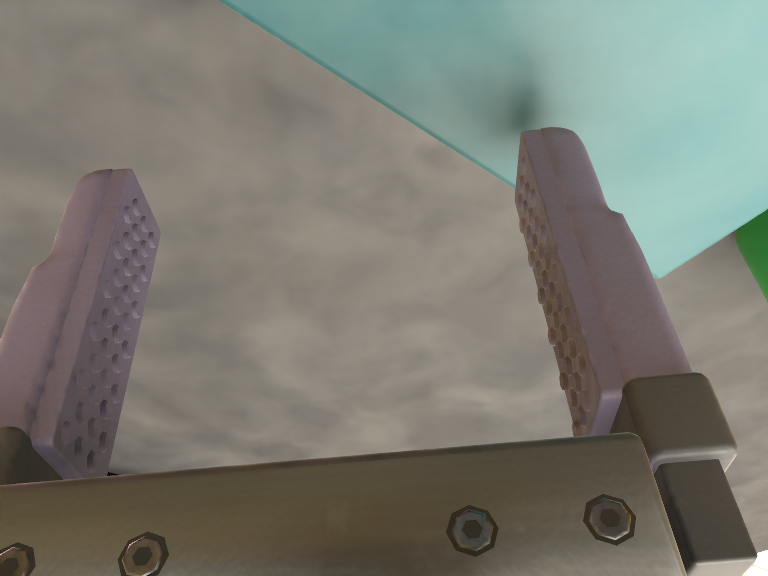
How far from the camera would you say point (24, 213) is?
23.7 centimetres

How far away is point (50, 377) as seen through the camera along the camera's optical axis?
0.094 m

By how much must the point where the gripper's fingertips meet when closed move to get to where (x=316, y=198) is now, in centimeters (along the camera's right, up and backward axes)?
(-1.4, 1.2, -11.2)

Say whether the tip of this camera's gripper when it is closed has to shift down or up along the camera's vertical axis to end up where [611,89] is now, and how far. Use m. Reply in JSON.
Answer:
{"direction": "up", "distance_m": 0.018}

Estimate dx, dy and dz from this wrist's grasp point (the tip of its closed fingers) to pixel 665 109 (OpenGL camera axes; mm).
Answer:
(65, 16, -7)

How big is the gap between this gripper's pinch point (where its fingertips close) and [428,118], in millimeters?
23

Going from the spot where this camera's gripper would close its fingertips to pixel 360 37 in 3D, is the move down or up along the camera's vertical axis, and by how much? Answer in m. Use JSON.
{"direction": "up", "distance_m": 0.024}

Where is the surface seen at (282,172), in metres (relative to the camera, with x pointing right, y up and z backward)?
(-0.034, 0.039, -0.231)

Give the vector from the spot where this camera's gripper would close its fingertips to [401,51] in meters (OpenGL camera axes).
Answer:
(0.013, 0.022, 0.007)

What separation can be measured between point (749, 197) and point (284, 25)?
4.30 inches

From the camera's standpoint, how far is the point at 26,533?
0.068 meters

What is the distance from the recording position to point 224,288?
27.4 centimetres

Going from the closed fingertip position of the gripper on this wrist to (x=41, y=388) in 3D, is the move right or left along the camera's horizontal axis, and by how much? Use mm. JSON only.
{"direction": "left", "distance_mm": 36}

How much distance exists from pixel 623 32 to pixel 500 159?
0.033 metres

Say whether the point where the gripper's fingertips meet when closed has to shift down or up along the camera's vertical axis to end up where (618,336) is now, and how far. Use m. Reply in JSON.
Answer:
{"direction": "down", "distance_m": 0.026}

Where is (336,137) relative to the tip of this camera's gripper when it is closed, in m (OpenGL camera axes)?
(-0.005, 0.029, -0.093)

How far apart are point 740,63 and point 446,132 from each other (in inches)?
2.20

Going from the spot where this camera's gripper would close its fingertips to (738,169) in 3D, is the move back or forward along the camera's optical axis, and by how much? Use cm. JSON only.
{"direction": "forward", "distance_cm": 2.0}

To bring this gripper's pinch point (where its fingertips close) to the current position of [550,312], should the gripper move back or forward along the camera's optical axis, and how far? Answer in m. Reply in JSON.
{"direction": "back", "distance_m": 0.019}

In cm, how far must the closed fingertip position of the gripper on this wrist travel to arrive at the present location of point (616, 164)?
6.1
